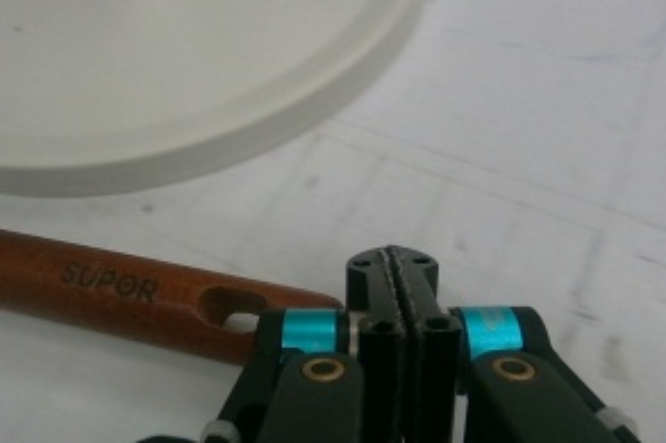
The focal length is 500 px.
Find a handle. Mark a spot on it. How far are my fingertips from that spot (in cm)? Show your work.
Where the fingertips would meet: pixel (375, 300), depth ≈ 11.2 cm
Handle: pixel (48, 278), depth ≈ 10.6 cm
Ahead = object depth - fingertip depth = 10.6 - 11.2 = -0.6 cm
Right of the fingertips ≈ -7.1 cm
Down from the fingertips ≈ -0.5 cm
Straight-line distance = √(ahead² + right² + down²) = √((-0.6)² + (-7.1)² + (-0.5)²) = 7.1 cm
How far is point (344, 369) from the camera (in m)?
0.064
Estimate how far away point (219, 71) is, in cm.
14.0
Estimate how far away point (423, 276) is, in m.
0.086
